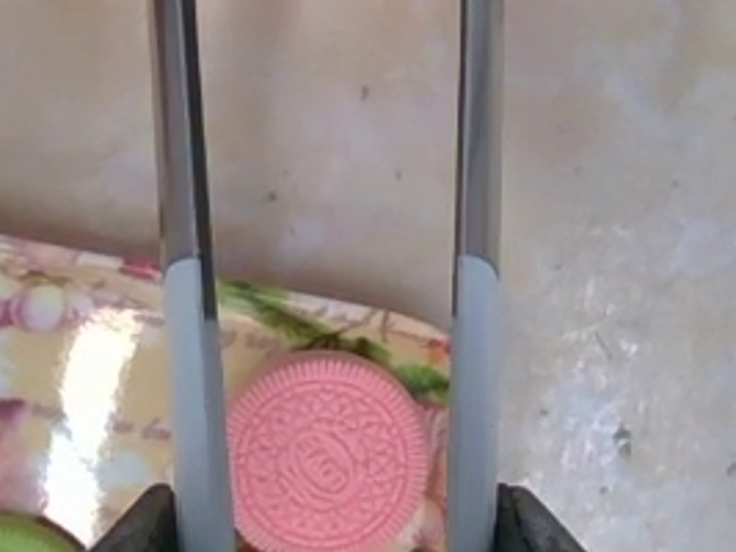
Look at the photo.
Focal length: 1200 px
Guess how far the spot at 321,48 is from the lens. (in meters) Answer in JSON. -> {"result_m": 0.247}
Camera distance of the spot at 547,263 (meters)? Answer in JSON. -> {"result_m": 0.255}
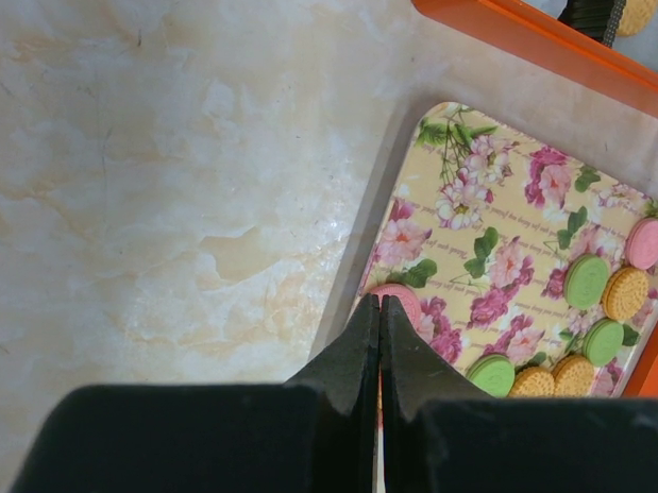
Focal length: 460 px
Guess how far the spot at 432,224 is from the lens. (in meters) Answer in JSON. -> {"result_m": 0.286}
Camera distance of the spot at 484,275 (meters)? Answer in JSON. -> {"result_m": 0.312}
